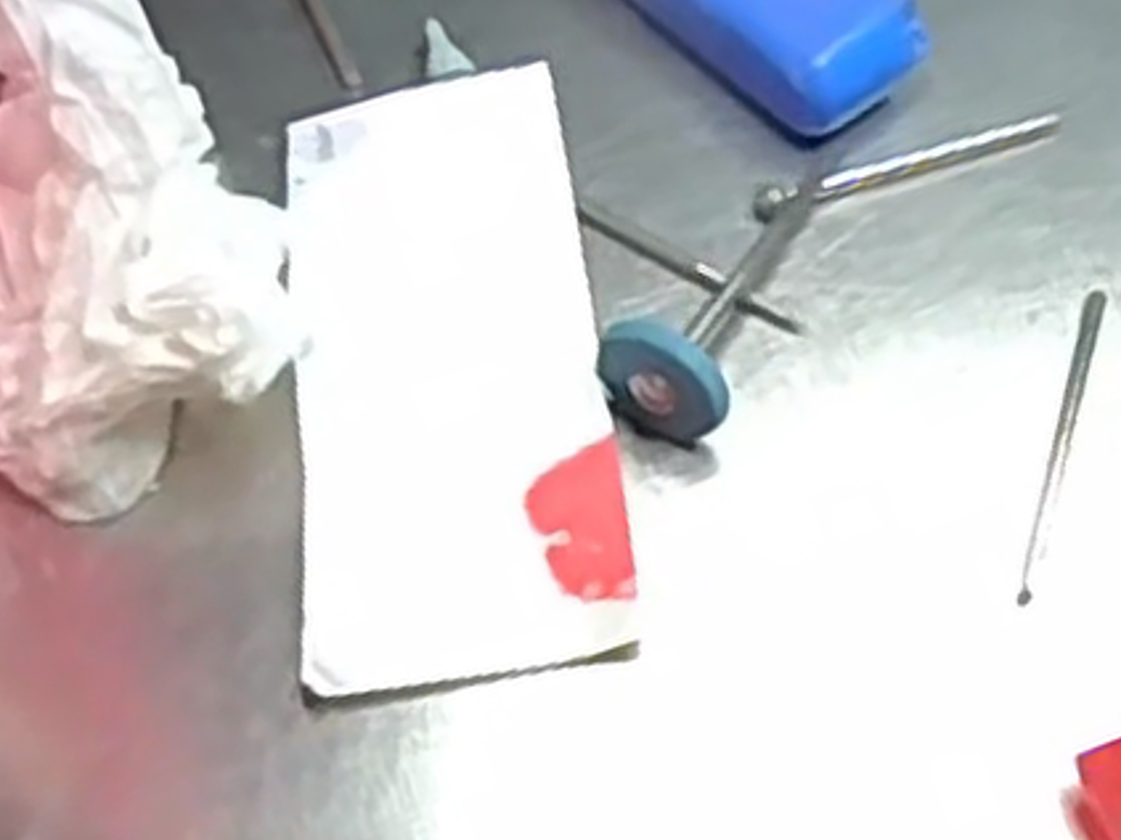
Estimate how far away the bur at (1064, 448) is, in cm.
21.8
